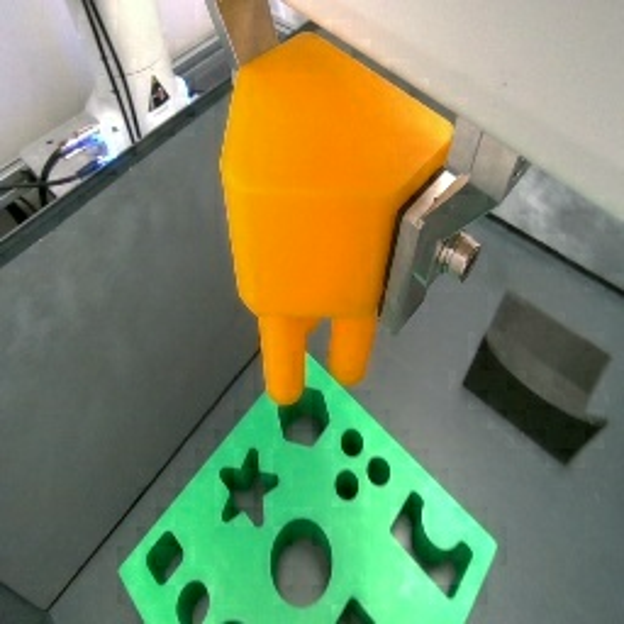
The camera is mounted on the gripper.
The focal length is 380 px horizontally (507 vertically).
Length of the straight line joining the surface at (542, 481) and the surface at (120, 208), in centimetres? Roughly 48.4 centimetres in a straight line.
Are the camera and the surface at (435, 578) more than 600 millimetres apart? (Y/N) N.
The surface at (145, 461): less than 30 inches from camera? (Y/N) Y.
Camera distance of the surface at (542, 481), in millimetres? Approximately 394 millimetres.
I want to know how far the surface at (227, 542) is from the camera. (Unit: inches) Estimated at 13.0 inches.
